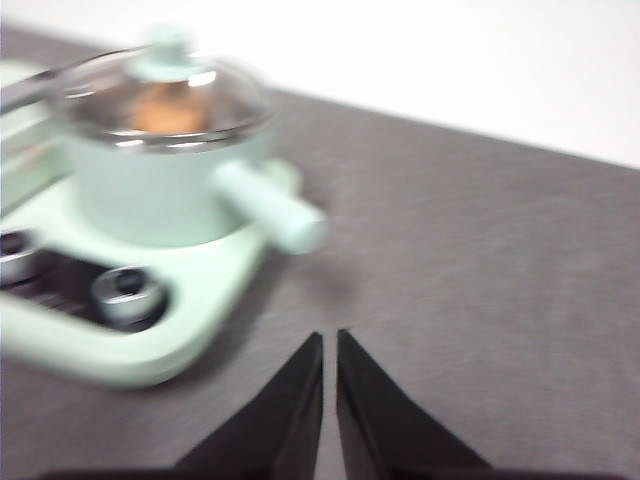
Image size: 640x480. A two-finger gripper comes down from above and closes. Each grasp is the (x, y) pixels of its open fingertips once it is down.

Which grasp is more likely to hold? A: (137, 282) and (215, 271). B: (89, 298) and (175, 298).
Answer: B

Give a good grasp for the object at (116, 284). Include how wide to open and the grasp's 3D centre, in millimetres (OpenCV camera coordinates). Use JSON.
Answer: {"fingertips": [[83, 309], [178, 289]], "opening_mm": 56, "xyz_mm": [-125, 39, 290]}

